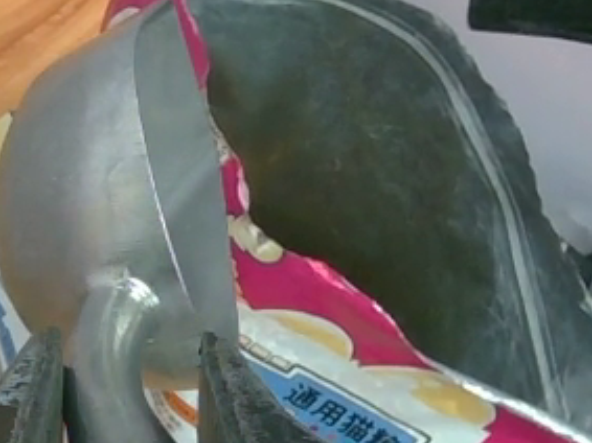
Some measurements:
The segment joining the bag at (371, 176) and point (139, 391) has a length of 27.6 cm.
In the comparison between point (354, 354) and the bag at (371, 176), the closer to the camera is point (354, 354).
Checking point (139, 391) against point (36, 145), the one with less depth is point (139, 391).
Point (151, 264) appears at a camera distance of 16.3 cm.
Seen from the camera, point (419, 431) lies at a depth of 35.6 cm.
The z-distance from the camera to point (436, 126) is 39.2 cm.
